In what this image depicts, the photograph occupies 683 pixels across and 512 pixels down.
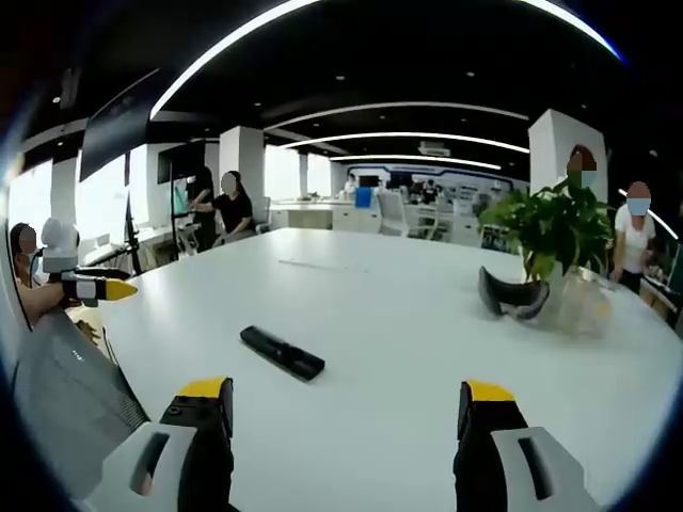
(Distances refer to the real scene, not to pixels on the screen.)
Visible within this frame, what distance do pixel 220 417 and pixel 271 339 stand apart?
25.9cm

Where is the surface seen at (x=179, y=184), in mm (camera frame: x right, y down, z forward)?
(-1381, -746, 1435)

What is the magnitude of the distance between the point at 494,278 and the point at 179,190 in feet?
6.950

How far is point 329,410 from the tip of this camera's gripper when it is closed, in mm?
132

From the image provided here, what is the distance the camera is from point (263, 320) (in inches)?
15.27

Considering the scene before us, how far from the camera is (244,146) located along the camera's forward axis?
313.9cm

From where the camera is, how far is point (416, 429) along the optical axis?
0.183 meters

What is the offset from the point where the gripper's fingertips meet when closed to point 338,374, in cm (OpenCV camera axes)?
(-1.7, 7.7, 14.1)

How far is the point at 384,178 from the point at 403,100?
245.4cm

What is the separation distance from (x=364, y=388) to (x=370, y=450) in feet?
0.285

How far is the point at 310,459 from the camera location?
0.154 meters

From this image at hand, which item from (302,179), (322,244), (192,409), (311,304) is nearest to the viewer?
(192,409)

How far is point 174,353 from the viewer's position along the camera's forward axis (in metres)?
0.268

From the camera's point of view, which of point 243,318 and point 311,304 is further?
point 311,304

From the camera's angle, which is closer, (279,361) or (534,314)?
(279,361)

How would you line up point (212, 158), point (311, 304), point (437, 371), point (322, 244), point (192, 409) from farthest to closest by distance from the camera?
1. point (212, 158)
2. point (322, 244)
3. point (311, 304)
4. point (437, 371)
5. point (192, 409)

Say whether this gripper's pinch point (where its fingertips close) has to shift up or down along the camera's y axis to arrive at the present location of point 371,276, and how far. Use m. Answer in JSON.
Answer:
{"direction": "up", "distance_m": 0.042}

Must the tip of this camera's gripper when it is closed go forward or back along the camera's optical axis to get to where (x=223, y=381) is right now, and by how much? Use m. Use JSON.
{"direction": "back", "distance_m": 0.040}

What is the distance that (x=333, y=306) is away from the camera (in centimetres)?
44.2

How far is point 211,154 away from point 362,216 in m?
3.085

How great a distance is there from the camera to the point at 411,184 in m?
4.874

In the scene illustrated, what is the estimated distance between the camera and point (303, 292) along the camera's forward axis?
499 millimetres

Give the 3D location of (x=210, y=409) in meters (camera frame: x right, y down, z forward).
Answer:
(-0.052, 0.054, 0.066)

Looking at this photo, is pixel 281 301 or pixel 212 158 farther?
pixel 212 158

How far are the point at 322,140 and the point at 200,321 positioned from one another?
17.225 ft

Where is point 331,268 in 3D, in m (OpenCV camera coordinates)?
(-0.034, -0.011, 0.656)

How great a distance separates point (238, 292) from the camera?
0.493m
